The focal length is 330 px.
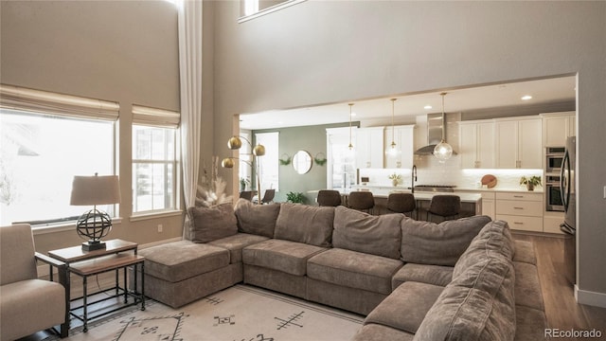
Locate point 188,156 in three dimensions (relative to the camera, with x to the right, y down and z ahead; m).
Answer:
(-1.97, -0.24, 5.77)

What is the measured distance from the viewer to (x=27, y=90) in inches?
157

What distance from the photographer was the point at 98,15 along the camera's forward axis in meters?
4.66

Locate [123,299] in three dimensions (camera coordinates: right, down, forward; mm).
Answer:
(-1818, 1310, 3385)

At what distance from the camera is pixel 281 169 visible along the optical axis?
10570 mm

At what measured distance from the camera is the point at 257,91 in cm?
584

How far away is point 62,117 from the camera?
14.5 feet

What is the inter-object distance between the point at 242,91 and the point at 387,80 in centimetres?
270

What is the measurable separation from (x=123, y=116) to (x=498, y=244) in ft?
16.4

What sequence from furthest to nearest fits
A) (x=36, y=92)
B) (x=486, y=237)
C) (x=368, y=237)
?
(x=36, y=92)
(x=368, y=237)
(x=486, y=237)

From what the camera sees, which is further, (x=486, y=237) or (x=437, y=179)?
(x=437, y=179)

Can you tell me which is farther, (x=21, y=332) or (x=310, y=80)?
(x=310, y=80)

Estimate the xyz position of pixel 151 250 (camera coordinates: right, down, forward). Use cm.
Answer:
(-162, 86, 357)

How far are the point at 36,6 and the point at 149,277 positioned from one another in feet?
11.7

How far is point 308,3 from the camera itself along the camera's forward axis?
5293 millimetres

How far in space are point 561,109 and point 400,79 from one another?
463cm

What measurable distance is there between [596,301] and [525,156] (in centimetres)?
438

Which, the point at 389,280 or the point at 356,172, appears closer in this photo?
the point at 389,280

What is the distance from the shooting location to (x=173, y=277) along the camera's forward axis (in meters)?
3.15

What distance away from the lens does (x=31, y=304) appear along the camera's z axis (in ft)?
7.86

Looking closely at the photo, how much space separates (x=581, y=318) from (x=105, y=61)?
20.8ft

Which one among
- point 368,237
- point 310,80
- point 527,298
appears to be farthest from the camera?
point 310,80

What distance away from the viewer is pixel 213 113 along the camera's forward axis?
6449 mm
